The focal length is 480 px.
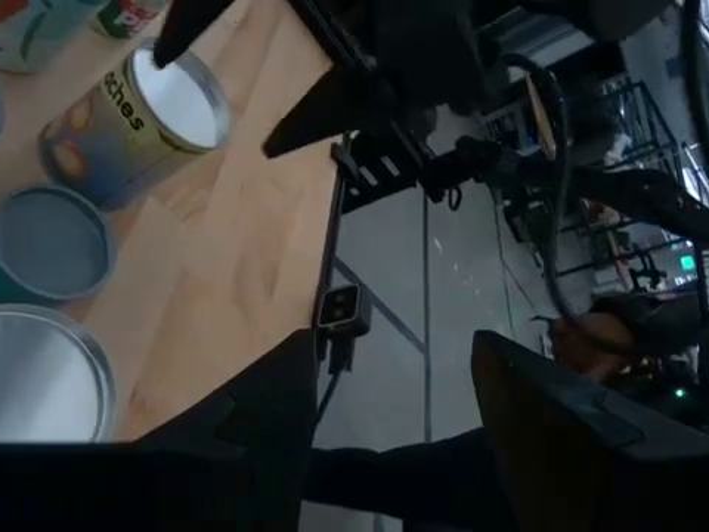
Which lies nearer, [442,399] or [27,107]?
[27,107]

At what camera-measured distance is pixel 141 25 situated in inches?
14.80

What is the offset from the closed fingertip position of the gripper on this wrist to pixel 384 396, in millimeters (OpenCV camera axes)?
(113, 516, 1848)

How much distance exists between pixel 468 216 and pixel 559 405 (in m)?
3.887

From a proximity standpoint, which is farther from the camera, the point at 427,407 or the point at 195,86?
the point at 427,407

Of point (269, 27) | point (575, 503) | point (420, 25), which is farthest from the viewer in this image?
point (269, 27)

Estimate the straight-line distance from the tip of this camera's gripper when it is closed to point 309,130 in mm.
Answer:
210

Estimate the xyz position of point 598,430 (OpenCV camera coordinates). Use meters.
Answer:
(0.032, 0.022, 0.062)

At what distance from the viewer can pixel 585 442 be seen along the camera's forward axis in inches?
2.52

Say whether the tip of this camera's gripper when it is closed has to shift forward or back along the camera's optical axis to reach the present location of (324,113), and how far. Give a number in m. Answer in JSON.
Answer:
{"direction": "forward", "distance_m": 0.178}

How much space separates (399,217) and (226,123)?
2.419m

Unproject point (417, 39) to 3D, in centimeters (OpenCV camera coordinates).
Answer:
(2.6, -9.2, 19.5)

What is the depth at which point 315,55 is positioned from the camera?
2.233 feet

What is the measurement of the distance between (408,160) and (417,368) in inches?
63.52

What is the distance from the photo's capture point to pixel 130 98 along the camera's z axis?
0.832 feet

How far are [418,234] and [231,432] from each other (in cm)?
283.0

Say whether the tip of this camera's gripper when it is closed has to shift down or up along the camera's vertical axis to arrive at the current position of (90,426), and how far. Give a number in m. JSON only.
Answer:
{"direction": "down", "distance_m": 0.041}

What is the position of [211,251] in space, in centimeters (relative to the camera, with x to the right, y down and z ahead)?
(-11.7, -1.2, 39.4)

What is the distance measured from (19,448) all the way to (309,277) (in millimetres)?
466

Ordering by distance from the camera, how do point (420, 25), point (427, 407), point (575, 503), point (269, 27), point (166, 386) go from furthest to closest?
point (427, 407)
point (269, 27)
point (166, 386)
point (420, 25)
point (575, 503)

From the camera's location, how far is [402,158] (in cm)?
82.3

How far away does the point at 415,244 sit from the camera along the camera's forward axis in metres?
2.758

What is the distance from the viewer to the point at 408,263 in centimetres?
259.1

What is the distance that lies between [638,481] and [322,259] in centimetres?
48.1

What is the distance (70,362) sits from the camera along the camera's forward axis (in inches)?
7.15

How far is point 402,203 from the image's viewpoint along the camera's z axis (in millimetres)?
2813

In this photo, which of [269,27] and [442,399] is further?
[442,399]
